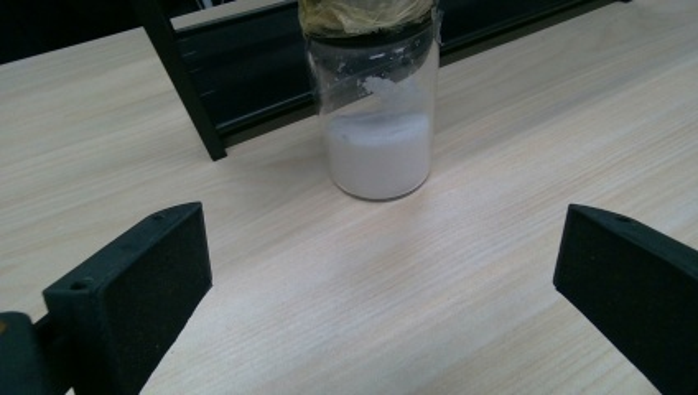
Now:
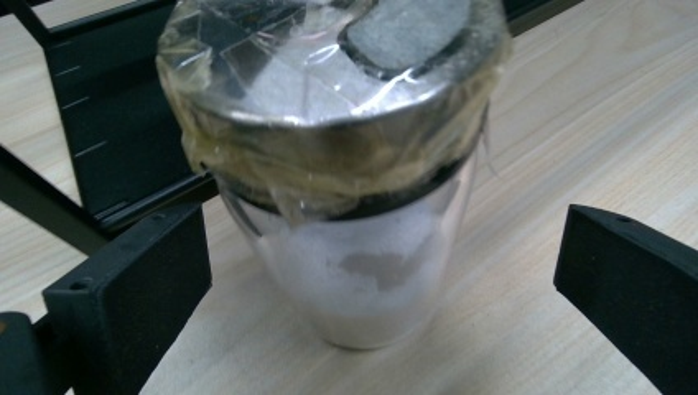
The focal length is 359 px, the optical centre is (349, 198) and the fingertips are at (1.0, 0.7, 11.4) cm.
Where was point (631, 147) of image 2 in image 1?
[586, 106]
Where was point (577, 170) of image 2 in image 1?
[541, 117]
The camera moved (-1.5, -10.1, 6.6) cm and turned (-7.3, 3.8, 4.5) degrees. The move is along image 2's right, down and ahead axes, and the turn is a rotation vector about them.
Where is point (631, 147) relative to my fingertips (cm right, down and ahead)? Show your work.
In image 1: (586, 106)
Lens distortion: small
Corrected for the turn = (586, 106) rotated by (7.3, -3.8, -4.5) degrees = (553, 42)
Shift in y = 42 - 147 = -105 px
Pixels from centre = 42 - 198 = -156 px
Depth = (focal length * move down - pixels from centre * move ahead) / shift = (359 * (-10.1) - (-156) * 6.6) / (-105) = (-3625.9 - (-1029.6)) / (-105) = -2596.3 / (-105) = 24.7 cm
Right of the camera: about 19.6 cm
Down from the camera: about -3.6 cm
Offset = (right, down, depth) - fingertips = (19.6, -3.6, 24.7) - (1.0, 0.7, 11.4) = (18.6, -4.3, 13.3) cm
Between the fingers? no
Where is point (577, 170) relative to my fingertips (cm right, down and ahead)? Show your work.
In image 1: (541, 117)
Lens distortion: small
Corrected for the turn = (541, 117) rotated by (7.3, -3.8, -4.5) degrees = (510, 57)
Shift in y = 57 - 170 = -113 px
Pixels from centre = 57 - 198 = -141 px
Depth = (focal length * move down - pixels from centre * move ahead) / shift = (359 * (-10.1) - (-141) * 6.6) / (-113) = (-3625.9 - (-930.6)) / (-113) = -2695.3 / (-113) = 23.9 cm
Right of the camera = (x - centre x) * depth / focal length = (577 - 349) * 23.9 / 359 = 15.2 cm
Down from the camera = (y - centre y) * depth / focal length = (170 - 198) * 23.9 / 359 = -1.9 cm
Offset = (right, down, depth) - fingertips = (15.2, -1.9, 23.9) - (1.0, 0.7, 11.4) = (14.2, -2.6, 12.5) cm
Between the fingers? no
